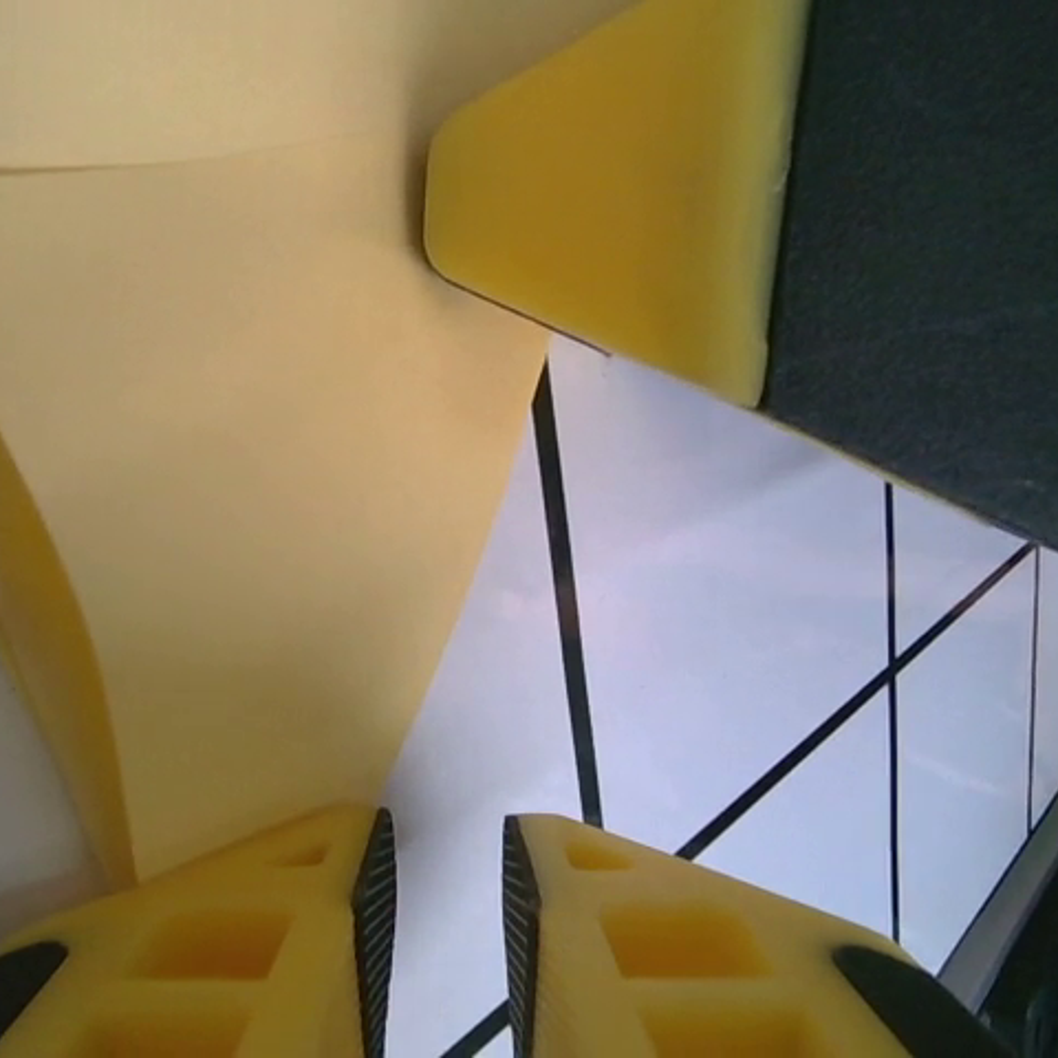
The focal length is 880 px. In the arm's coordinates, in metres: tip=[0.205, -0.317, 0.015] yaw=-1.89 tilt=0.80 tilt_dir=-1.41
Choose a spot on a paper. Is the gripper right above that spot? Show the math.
Paper: at (254, 417)
Where the gripper would land: (402, 828)
Offset right in the picture ≈ -0.018 m
Offset up in the picture ≈ 0.047 m
Picture right, in the arm's axes = (cos(yaw), sin(yaw)) = (cos(-1.89), sin(-1.89)) = (-0.314, -0.949)
Picture up, in the arm's axes = (-sin(yaw), cos(yaw)) = (0.949, -0.314)
Move = offset right * picture right + offset up * picture up = -0.018 * (-0.314, -0.949) + 0.047 * (0.949, -0.314) = (0.050, 0.002) m
Goal = tip + move = (0.205, -0.317) + (0.050, 0.002) = (0.255, -0.315) m
Distance to move = sqrt(0.050^2 + 0.002^2) = 0.050 m
Lined up (within 0.02 m)? 0.050 >= 0.02, so no
